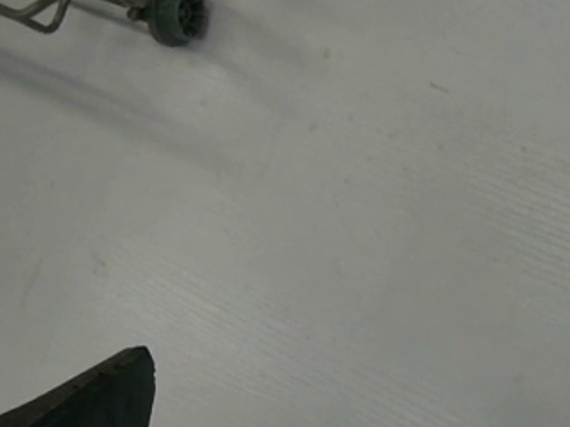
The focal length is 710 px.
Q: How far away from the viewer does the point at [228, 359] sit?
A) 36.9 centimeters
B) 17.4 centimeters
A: A)
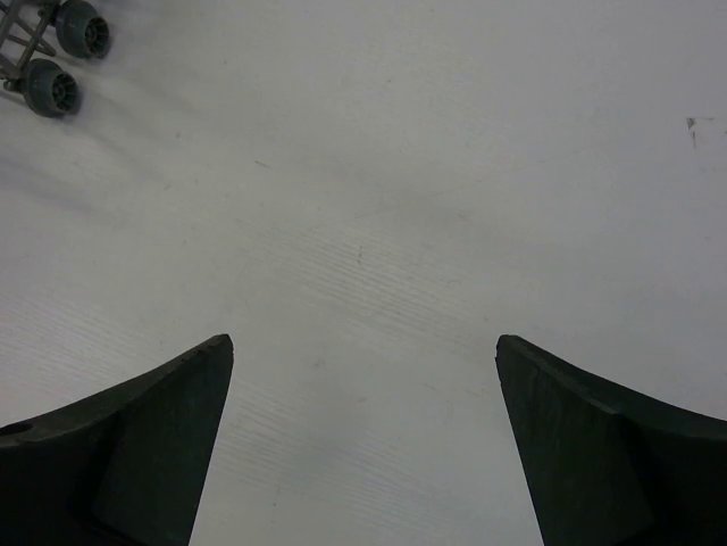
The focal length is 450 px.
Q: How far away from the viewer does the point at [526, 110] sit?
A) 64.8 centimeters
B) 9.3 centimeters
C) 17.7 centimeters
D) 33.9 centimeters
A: D)
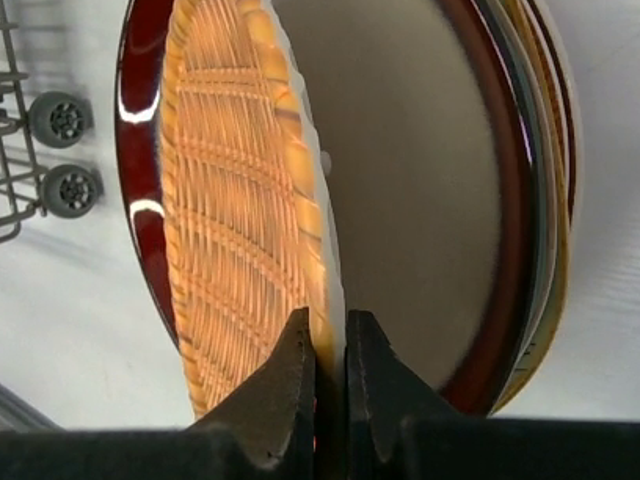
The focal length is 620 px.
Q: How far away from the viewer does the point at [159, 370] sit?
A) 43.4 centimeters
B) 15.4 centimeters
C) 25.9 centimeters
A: A)
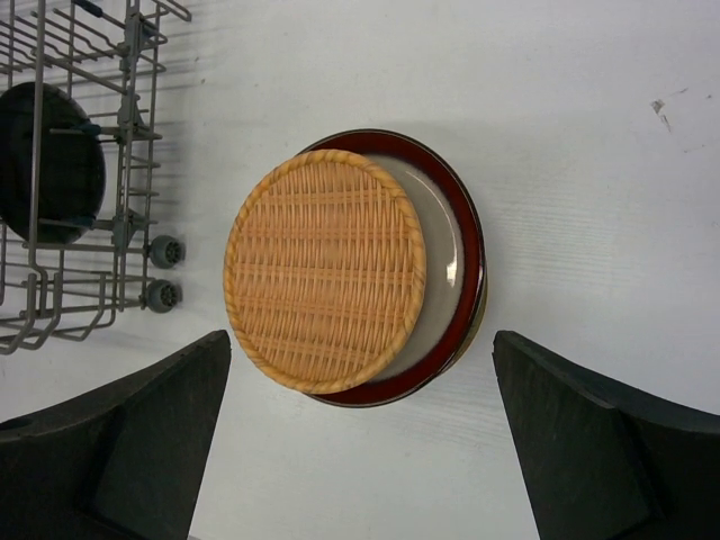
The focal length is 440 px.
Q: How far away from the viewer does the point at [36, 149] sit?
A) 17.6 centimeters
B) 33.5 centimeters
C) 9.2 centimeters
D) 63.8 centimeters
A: B)
